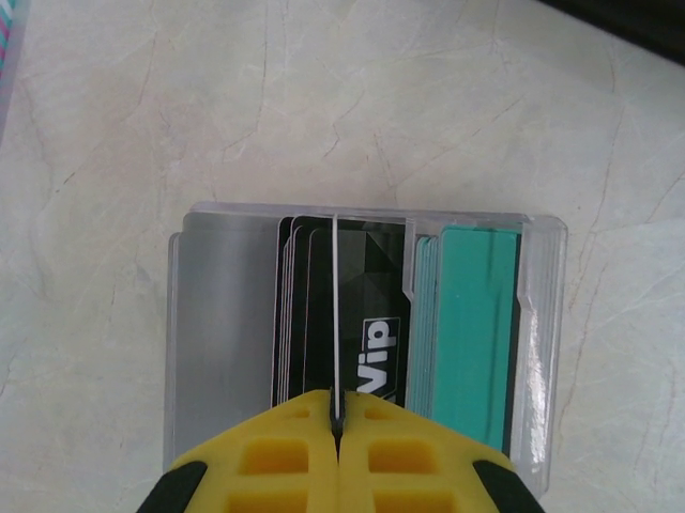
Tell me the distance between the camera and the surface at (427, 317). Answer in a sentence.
From where the picture was taken, the surface at (427, 317) is about 119 mm away.

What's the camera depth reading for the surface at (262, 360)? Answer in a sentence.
The estimated depth of the surface at (262, 360) from the camera is 121 mm.

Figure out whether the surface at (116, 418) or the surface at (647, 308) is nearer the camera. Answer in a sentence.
The surface at (647, 308) and the surface at (116, 418) differ in depth, and the closer of them is the surface at (647, 308).

